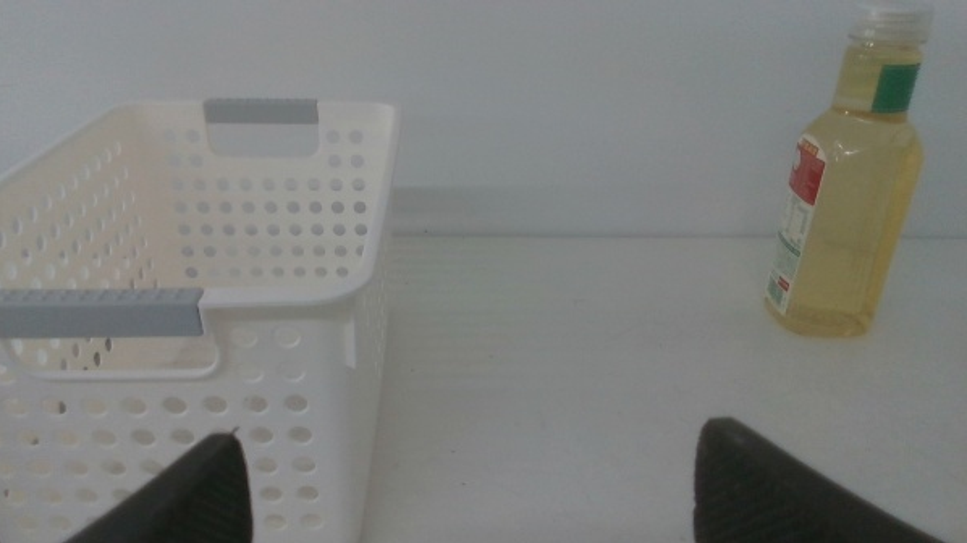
[request] If the dustbin at (177,307) and the yellow bottle at (846,194) were slid sideways until both sat on one line of sight from the camera, which would be hidden behind the other, the dustbin at (177,307) or the yellow bottle at (846,194)?
[reply] the yellow bottle
[request] If the picture were mirrored horizontally, on which side of the yellow bottle at (846,194) would the dustbin at (177,307) show up, right or left?
[reply] right
[request] If the dustbin at (177,307) were pushed straight toward the yellow bottle at (846,194), which way would it move from the camera's view, right or left?
[reply] right
[request] If the lens is focused on the yellow bottle at (846,194), should I tell the photographer to turn the focus nearer or farther to sharpen the dustbin at (177,307)?
[reply] nearer
[request] If this image loads line by line from the bottom up, which of the dustbin at (177,307) or the yellow bottle at (846,194) appears on screen first?
[reply] the dustbin
